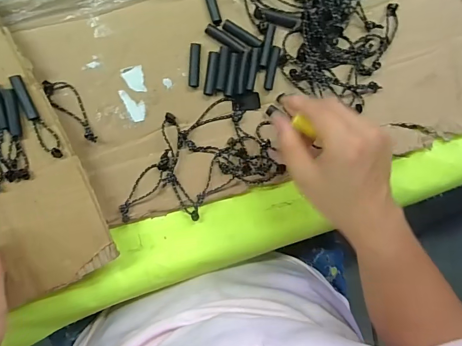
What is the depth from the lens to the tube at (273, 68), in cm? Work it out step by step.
Edges: (276, 46), (266, 90)
Physical span across the line of sight ≈ 4.1 cm
Span in the image = sqrt((276 - 266)^2 + (90 - 46)^2) = 45 px
Focal length ≈ 370 px
Depth = focal length * physical span / span in the image = 370 * 4.1 / 45 = 33.7 cm
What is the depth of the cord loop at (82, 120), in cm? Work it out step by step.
Edges: (41, 82), (97, 137)
Physical span across the line of sight ≈ 6.7 cm
Span in the image = sqrt((97 - 41)^2 + (137 - 82)^2) = 78 px
Depth = focal length * physical span / span in the image = 370 * 6.7 / 78 = 31.8 cm
